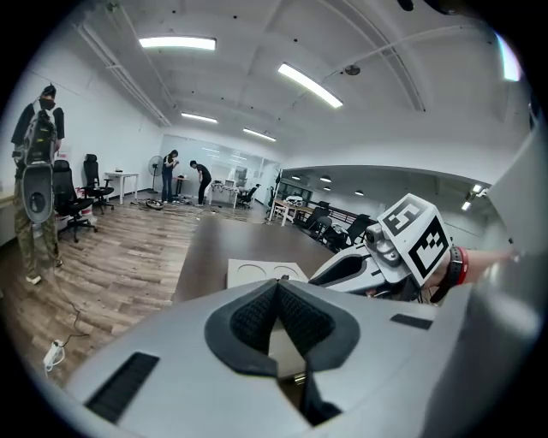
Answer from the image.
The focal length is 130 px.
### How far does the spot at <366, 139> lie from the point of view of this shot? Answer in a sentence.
The spot at <366, 139> sits about 2.22 m away.

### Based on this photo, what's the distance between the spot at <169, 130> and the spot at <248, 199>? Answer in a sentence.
My estimate is 4.20 m.

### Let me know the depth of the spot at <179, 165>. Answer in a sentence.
The camera is 4.05 m from the spot at <179, 165>.

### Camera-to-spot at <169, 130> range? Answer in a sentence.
I'd estimate 3.49 m.

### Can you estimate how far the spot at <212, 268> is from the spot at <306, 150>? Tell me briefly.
4.75 m

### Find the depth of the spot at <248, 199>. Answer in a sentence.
I'd say 4.90 m.

